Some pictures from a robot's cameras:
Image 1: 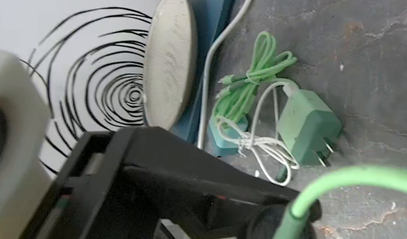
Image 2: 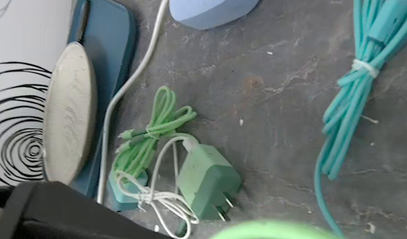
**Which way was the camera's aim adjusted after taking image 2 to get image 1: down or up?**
down

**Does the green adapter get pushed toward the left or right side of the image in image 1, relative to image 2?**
right

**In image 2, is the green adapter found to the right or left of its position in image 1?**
left

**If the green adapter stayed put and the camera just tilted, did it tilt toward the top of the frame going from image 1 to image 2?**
yes

